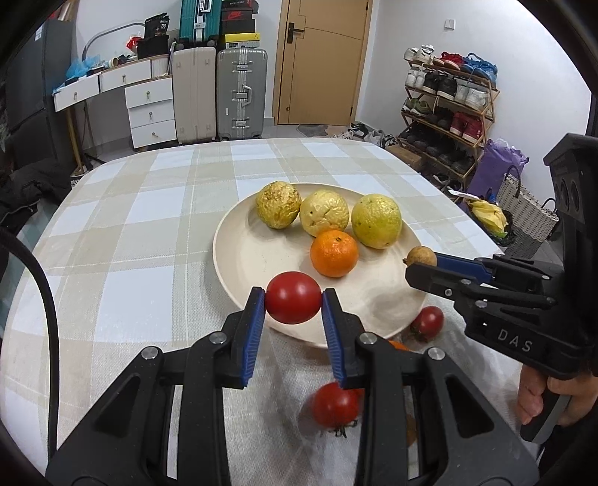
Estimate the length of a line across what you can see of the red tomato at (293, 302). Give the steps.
Real size: about 2.6 cm
Edges: (293, 271), (293, 324)
Size in pixels = 324 - 271 = 53 px
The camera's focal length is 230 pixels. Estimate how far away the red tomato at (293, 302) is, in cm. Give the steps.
Distance = focal length * real size / size in pixels = 230 * 2.6 / 53 = 11.3 cm
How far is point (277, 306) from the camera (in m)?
0.102
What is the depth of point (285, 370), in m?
0.169
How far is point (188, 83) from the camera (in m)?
1.444
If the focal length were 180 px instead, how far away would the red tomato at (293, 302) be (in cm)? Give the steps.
Distance = focal length * real size / size in pixels = 180 * 2.6 / 53 = 8.8 cm
